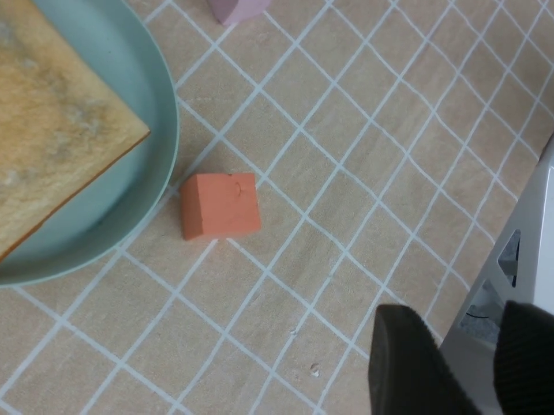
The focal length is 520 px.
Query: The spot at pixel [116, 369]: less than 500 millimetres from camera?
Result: yes
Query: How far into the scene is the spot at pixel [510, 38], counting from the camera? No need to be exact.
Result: ~483 millimetres
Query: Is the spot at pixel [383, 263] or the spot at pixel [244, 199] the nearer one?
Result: the spot at pixel [244, 199]
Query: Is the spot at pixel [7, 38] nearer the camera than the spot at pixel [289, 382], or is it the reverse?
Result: the spot at pixel [7, 38]
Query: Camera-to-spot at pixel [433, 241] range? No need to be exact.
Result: ~401 millimetres
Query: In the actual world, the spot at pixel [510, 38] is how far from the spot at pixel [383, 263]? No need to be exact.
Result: ~258 millimetres
